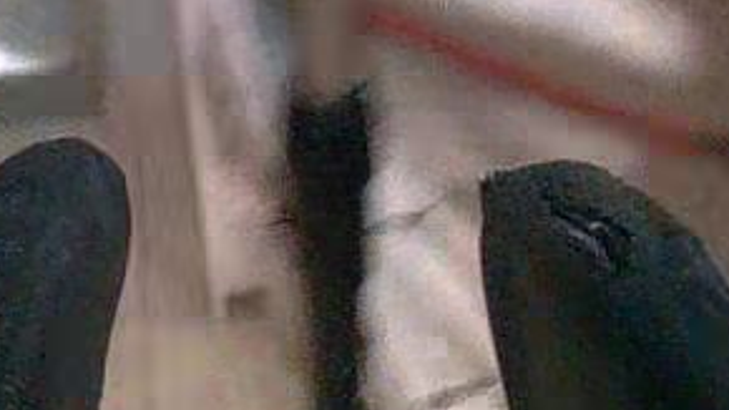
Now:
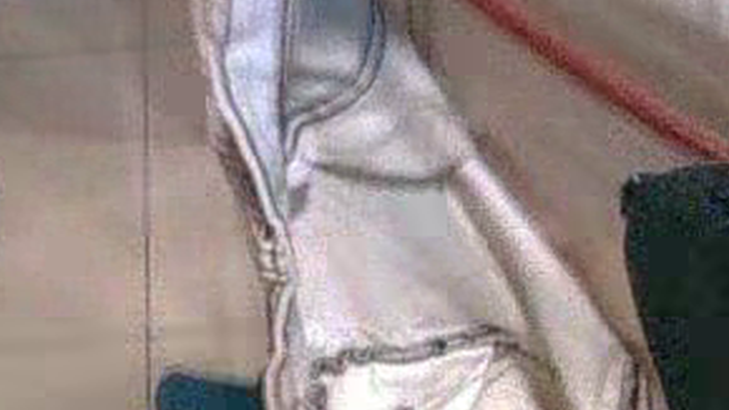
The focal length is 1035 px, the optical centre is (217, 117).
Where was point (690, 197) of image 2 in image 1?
on the gripper
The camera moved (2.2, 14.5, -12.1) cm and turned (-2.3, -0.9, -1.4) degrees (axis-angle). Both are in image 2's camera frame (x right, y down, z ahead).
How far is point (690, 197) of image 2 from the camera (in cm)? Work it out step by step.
In image 1: it moves with the camera, so can't triangulate
Depth: about 8.9 cm
